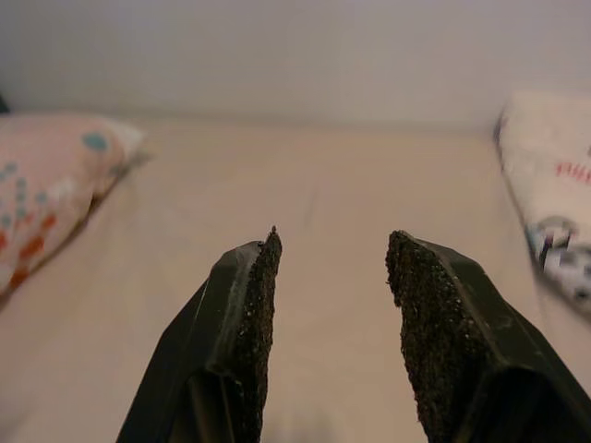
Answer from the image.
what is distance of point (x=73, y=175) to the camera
62.1 cm.
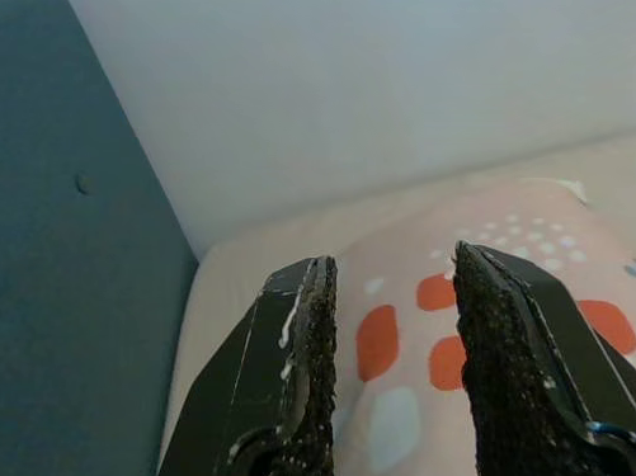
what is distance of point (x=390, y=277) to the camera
48.0 cm.
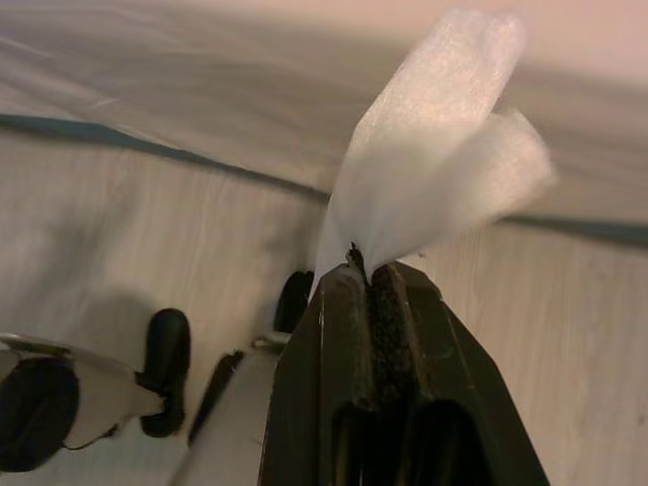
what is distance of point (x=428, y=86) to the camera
9.6 cm.
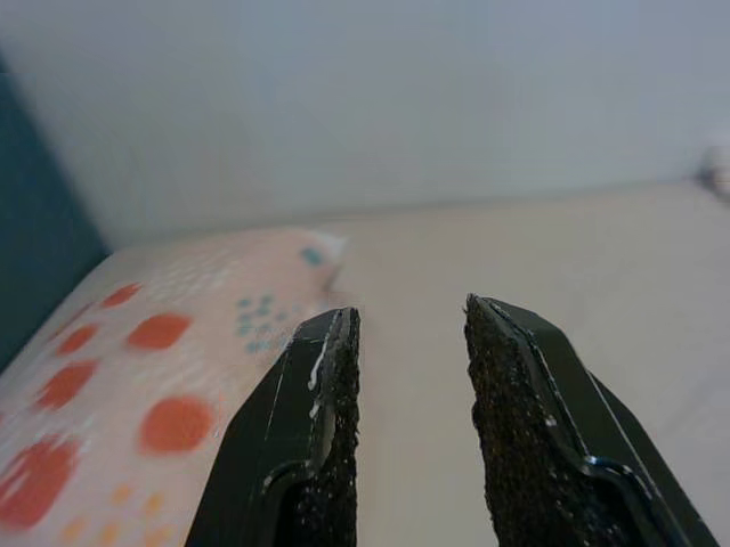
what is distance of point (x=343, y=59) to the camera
83.9 cm.
